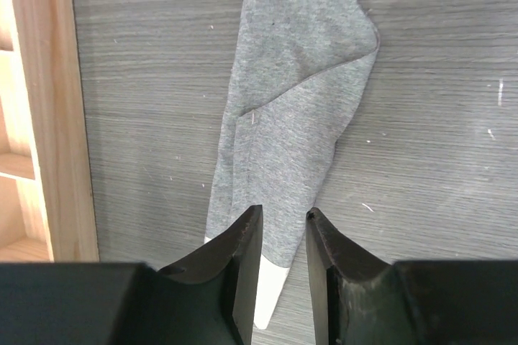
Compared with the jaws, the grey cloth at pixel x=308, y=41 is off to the right.
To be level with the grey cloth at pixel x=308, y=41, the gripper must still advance 0.132 m.
